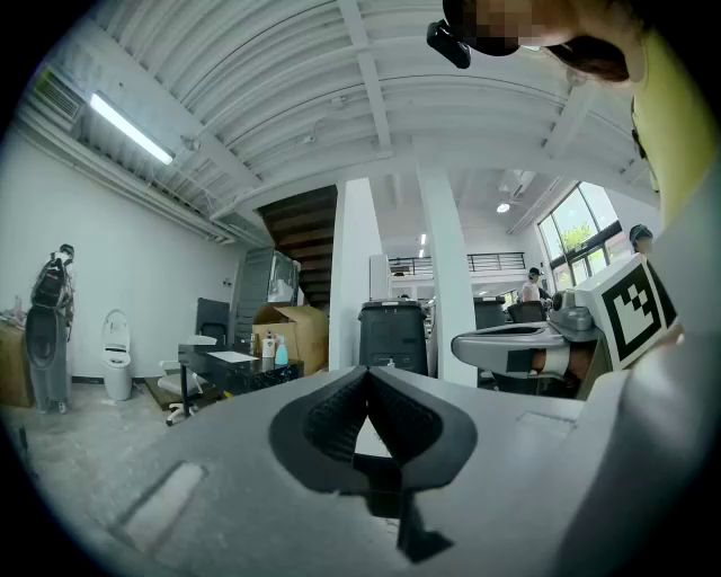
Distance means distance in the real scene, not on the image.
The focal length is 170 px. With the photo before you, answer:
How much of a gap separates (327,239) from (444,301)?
1949 mm

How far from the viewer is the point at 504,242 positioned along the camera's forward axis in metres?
5.957

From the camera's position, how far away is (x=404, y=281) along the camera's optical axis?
6350 millimetres

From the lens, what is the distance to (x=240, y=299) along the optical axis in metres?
1.765

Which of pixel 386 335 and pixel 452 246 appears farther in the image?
pixel 386 335

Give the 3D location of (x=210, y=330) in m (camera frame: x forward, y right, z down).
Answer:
(2.294, -2.592, 0.759)

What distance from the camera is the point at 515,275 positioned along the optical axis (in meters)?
5.410

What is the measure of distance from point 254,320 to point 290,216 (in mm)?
1658

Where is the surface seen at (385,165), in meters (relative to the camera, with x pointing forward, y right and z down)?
(1.455, 0.236, -1.193)

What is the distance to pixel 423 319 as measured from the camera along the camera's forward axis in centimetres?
135.2

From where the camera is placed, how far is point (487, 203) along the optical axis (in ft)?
16.817

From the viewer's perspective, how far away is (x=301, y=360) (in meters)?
1.174

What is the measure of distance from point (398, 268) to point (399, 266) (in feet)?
0.397

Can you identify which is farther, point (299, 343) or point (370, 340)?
point (370, 340)

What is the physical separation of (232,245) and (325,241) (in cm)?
214.0

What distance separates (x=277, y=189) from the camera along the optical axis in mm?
1738

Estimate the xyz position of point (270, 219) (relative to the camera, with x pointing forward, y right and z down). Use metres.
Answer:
(2.337, -1.396, -1.037)

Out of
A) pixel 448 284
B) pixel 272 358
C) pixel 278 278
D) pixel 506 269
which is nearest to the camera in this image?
pixel 448 284

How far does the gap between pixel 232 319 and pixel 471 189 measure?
7.568m

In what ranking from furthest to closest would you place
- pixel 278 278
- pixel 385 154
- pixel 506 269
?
pixel 506 269 > pixel 278 278 > pixel 385 154

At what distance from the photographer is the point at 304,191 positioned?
1793 mm

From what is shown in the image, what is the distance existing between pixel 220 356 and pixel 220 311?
2.218m

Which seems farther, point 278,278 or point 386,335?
point 278,278
